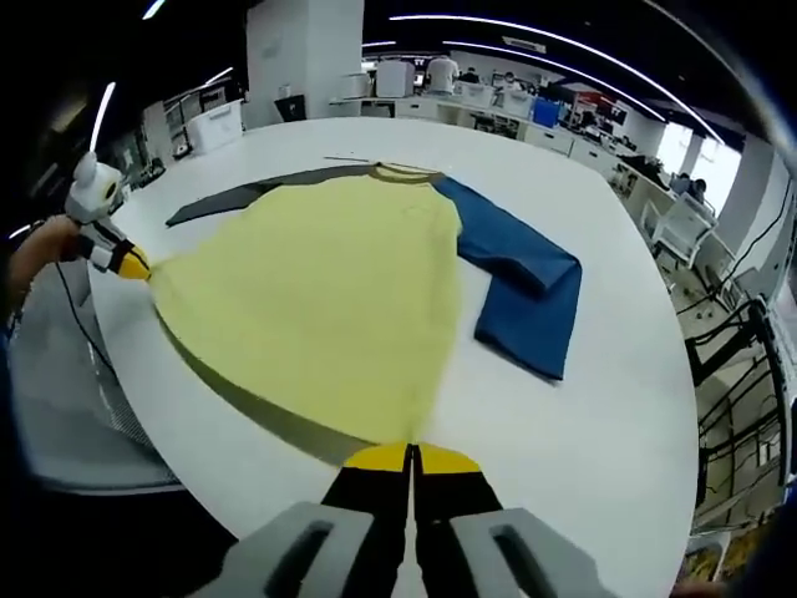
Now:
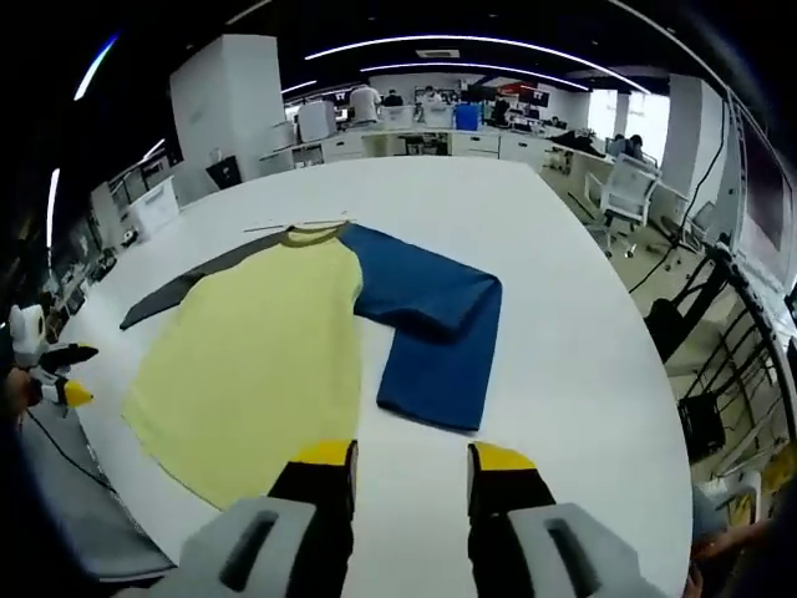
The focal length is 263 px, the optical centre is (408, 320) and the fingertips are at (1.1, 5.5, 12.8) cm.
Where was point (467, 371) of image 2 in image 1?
[554, 329]
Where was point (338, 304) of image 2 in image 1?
[439, 239]
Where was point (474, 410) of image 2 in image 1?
[558, 363]
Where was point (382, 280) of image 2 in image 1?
[480, 231]
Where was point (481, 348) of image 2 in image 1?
[565, 314]
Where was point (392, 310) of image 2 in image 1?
[494, 257]
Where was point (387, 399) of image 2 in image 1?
[488, 331]
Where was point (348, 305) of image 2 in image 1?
[451, 242]
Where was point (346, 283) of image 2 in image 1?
[446, 223]
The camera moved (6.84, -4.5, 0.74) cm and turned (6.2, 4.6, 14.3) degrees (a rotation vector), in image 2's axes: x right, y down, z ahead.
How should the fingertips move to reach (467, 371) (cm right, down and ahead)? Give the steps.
Same point in image 1: (554, 329)
Lens distortion: too large to triangulate
Depth by eye ≈ 22.4 cm
Right of the camera ≈ 5.2 cm
Down from the camera ≈ 4.5 cm
From the fingertips = (right, down, depth) - fingertips = (5.2, 4.5, 22.4) - (1.1, 5.5, 12.8) = (4.1, -1.0, 9.6) cm
Is that point where the fingertips would close? no
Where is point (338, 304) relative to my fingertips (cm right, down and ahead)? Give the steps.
Same point in image 1: (439, 239)
Lens distortion: small
With the camera's turn undone = (439, 239) rotated by (-6.2, -4.6, -14.3) degrees = (401, 267)
Disparity in x = 401 - 338 = 63 px
Pixels from centre = 401 - 408 = -7 px
Depth = (focal length * move right - pixels from centre * move ahead) / disparity = (263 * 6.84 - (-7) * 0.74) / 63 = (1798.92 - (-5.18)) / 63 = 1804.1 / 63 = 28.6 cm
Right of the camera ≈ -7.9 cm
Down from the camera ≈ -1.8 cm
From the fingertips = (right, down, depth) - fingertips = (-7.9, -1.8, 28.6) - (1.1, 5.5, 12.8) = (-9.0, -7.3, 15.8) cm
Is that point where the fingertips would close? no
